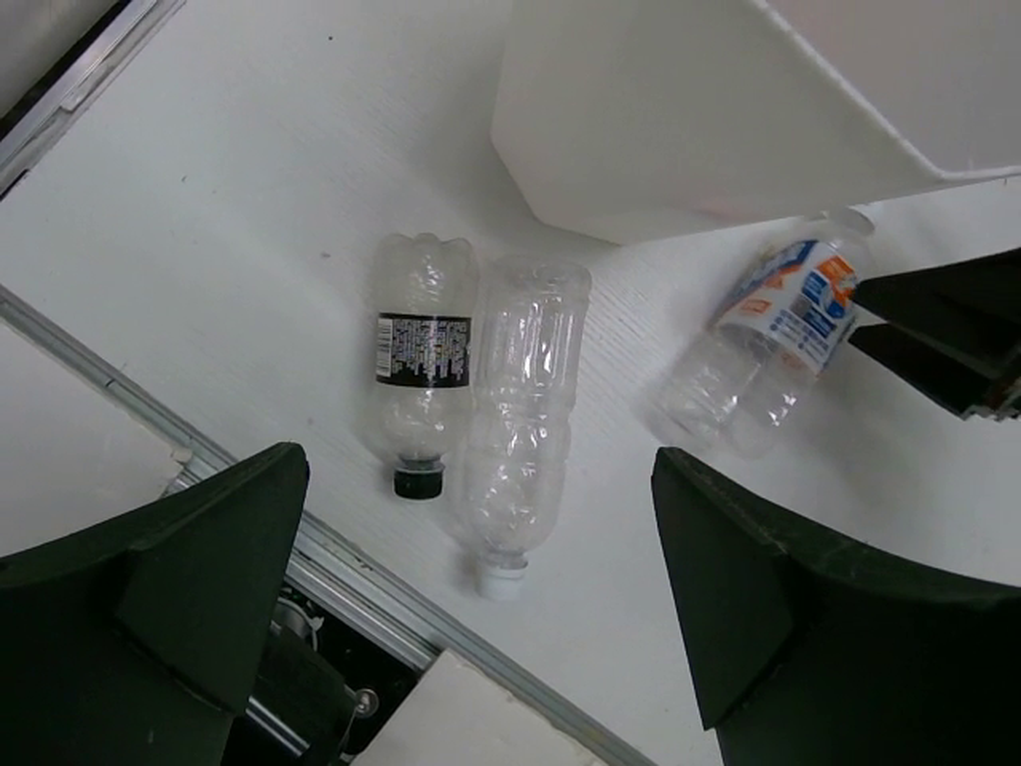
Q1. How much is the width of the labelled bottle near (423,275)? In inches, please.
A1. Close to 2.1 in.

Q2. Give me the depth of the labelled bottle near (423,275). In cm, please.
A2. It's roughly 35.2 cm from the lens.

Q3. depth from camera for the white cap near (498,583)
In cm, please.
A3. I'd estimate 38.6 cm.

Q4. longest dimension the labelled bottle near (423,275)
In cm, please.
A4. My estimate is 15.7 cm.

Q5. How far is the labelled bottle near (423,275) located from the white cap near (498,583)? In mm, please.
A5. My estimate is 191 mm.

